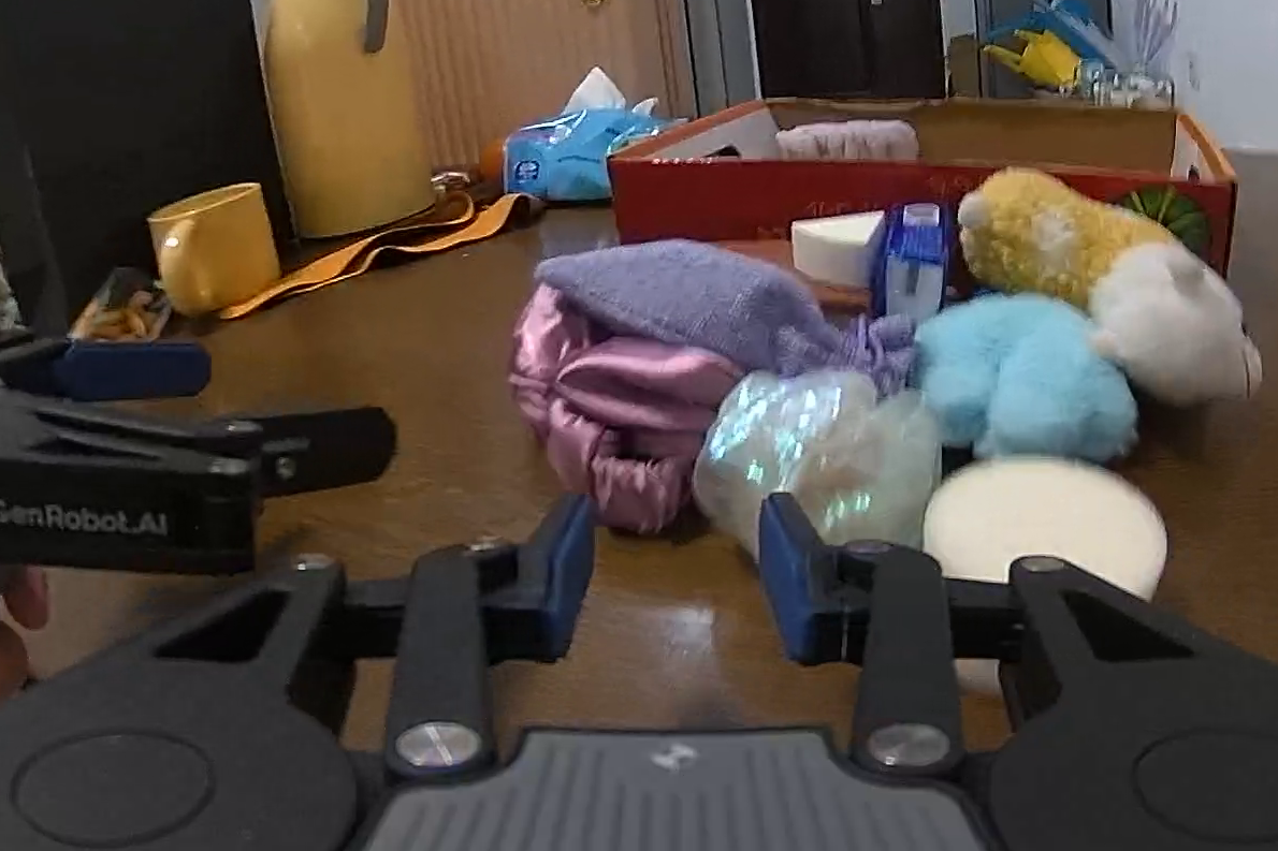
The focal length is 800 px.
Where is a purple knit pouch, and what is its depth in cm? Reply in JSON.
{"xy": [677, 301], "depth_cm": 26.5}
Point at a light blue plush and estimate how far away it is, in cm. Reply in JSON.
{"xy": [1020, 376], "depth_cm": 24.2}
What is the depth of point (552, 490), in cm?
27.0
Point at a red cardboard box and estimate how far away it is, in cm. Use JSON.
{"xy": [677, 193], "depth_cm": 42.7}
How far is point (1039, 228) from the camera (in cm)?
28.2
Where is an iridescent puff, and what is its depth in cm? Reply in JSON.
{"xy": [816, 440], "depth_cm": 19.4}
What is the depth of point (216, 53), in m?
0.58
